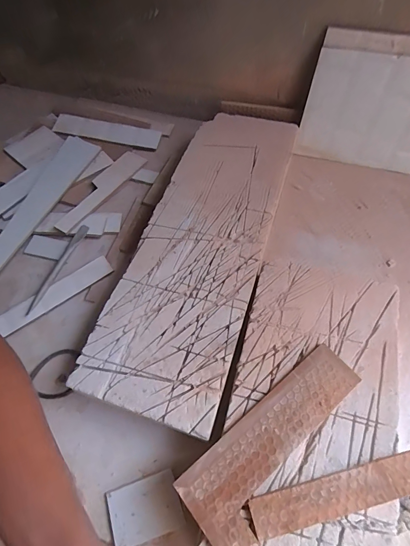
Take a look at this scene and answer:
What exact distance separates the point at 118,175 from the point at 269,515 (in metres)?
0.62

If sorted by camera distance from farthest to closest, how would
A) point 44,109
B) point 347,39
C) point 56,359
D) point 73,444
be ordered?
1. point 44,109
2. point 347,39
3. point 56,359
4. point 73,444

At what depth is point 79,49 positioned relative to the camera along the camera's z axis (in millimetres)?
732

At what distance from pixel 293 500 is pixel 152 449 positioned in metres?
0.19

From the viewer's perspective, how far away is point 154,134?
0.73 meters

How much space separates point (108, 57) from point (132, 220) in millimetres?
435

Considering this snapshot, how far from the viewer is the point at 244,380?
418mm

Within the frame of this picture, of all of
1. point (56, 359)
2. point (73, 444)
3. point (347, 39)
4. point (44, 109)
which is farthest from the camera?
point (44, 109)

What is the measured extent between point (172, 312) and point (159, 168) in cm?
36.9

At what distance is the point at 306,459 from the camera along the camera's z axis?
0.38 m

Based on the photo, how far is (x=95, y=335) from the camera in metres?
0.45

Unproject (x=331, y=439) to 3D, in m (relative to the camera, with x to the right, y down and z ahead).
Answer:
(0.147, 0.196, 0.386)

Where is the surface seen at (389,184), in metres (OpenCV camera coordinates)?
(0.373, -0.180, 0.674)

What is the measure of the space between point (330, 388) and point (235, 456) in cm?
14.1

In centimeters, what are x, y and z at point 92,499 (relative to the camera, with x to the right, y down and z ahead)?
(-14.7, 29.5, 41.8)

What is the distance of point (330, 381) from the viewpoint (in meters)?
0.41

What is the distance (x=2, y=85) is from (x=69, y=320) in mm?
730

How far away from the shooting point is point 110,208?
2.095 feet

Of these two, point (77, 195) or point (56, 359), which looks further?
point (77, 195)

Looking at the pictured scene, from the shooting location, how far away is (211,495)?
350 mm

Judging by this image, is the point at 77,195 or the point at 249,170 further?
the point at 77,195

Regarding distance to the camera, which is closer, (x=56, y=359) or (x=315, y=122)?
(x=56, y=359)

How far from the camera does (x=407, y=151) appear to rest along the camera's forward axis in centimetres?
65.2
